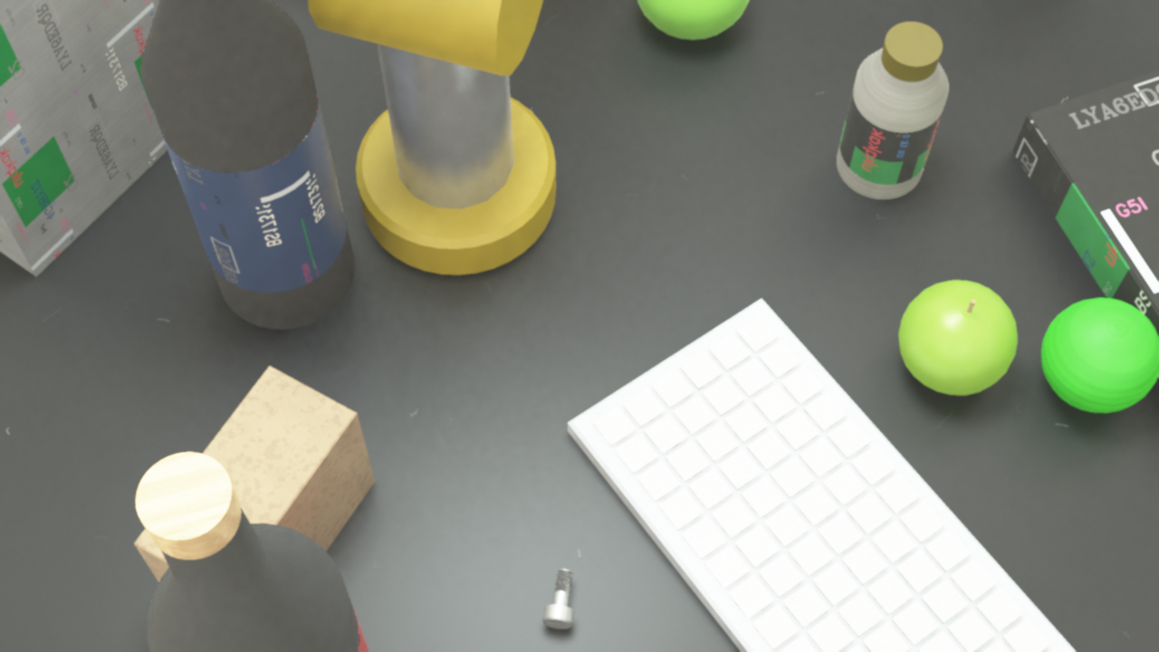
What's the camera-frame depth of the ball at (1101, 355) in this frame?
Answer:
The depth is 81.3 centimetres.
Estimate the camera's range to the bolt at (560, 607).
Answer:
78.8 centimetres from the camera.
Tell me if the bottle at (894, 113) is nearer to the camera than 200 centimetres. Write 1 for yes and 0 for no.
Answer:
1
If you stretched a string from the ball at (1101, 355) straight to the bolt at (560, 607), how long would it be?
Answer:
Close to 30.1 centimetres.
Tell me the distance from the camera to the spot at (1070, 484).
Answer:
Looks like 83.8 centimetres.
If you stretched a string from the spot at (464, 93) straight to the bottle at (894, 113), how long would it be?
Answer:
23.4 centimetres or so.
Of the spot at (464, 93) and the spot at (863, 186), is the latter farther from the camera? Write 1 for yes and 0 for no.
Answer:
1
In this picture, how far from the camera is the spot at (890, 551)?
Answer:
80.1 centimetres, roughly.
